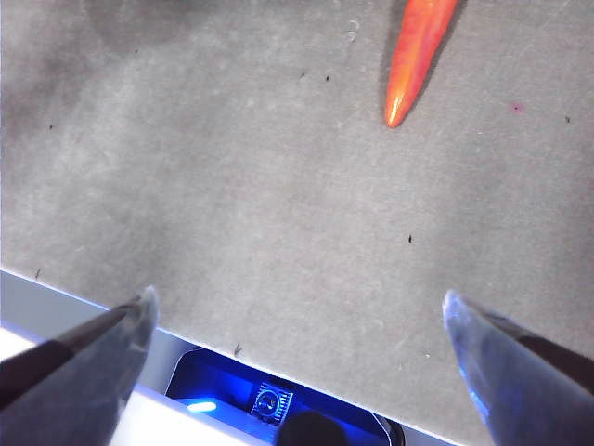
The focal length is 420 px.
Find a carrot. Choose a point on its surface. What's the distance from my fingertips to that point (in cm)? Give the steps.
Where the fingertips would meet: at (304, 302), depth ≈ 13.4 cm
Carrot: at (425, 20), depth ≈ 33.6 cm
Ahead = object depth - fingertip depth = 33.6 - 13.4 = 20.2 cm
Right of the fingertips ≈ 9.7 cm
Down from the fingertips ≈ -18.6 cm
Total distance = √(ahead² + right² + down²) = √(20.2² + 9.7² + (-18.6)²) = 29.1 cm
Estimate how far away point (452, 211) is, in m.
0.323
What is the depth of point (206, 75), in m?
0.411
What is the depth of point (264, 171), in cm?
37.0
